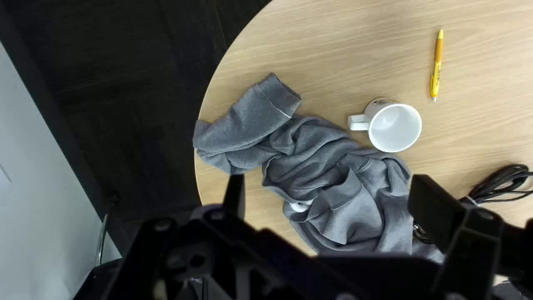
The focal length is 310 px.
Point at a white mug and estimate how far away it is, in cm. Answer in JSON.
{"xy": [391, 125], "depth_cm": 61.5}
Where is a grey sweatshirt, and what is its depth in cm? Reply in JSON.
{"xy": [352, 197], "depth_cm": 61.9}
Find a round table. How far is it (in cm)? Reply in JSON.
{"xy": [341, 50], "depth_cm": 59.3}
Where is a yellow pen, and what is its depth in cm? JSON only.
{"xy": [437, 62], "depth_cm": 59.0}
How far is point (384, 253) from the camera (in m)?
0.698
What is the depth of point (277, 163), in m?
0.635
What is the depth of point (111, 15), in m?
1.293
